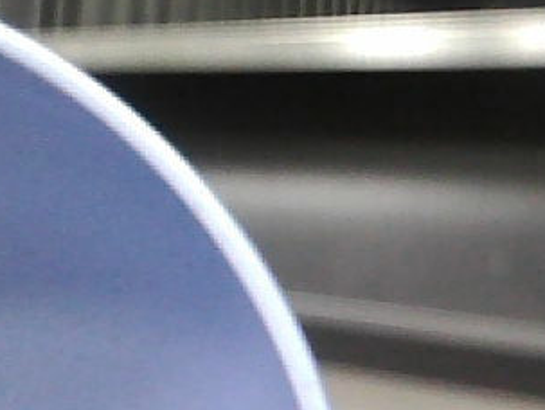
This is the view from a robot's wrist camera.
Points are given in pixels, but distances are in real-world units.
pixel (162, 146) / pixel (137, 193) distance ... 3 centimeters
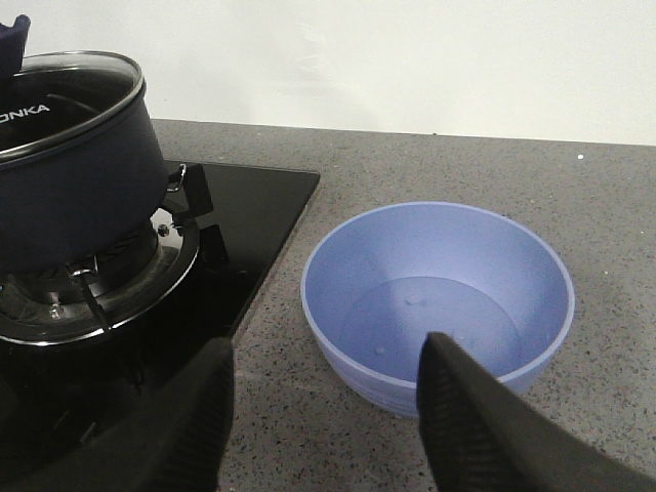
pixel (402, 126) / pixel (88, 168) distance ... 36 centimeters
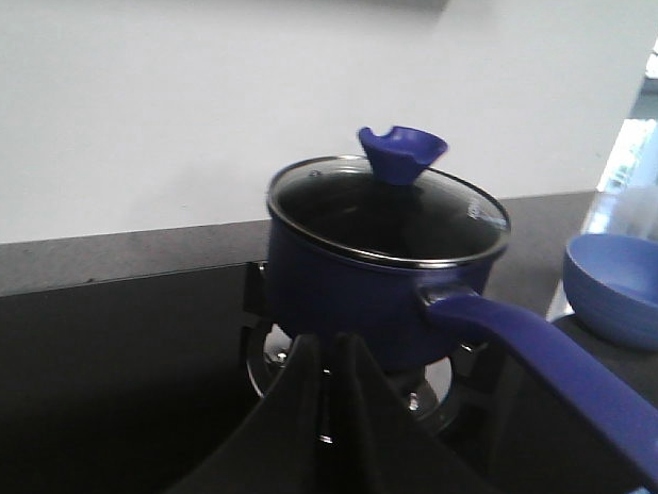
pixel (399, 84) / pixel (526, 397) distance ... 38 centimeters
